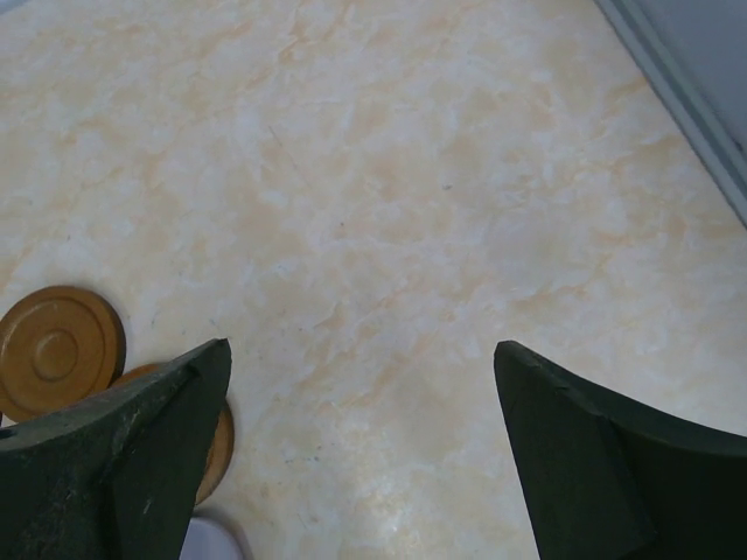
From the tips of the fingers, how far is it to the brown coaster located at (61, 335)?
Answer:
31.7 cm
